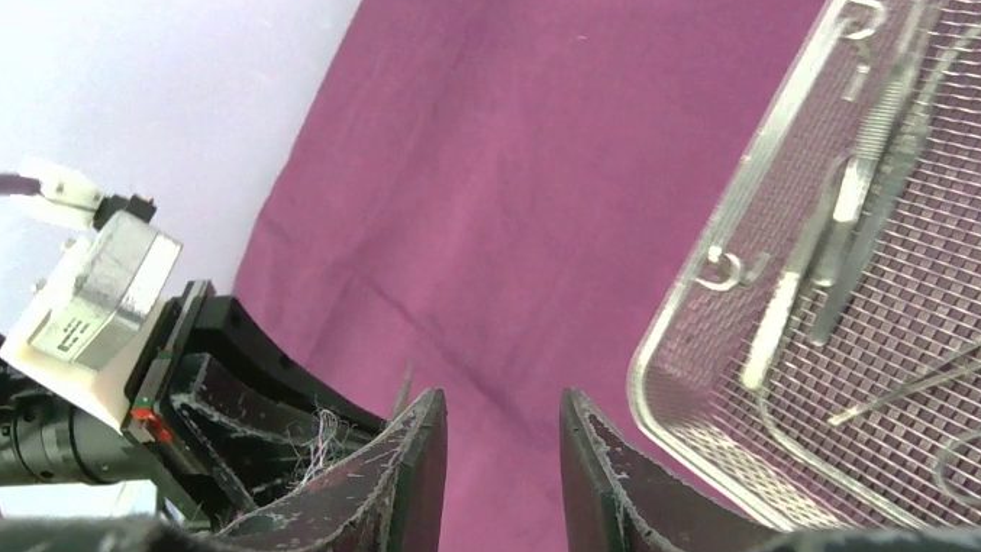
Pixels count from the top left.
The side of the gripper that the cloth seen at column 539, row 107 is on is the right.
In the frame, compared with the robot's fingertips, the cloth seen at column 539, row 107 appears higher.
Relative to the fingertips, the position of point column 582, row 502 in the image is lower.
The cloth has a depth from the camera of 45.2 centimeters.
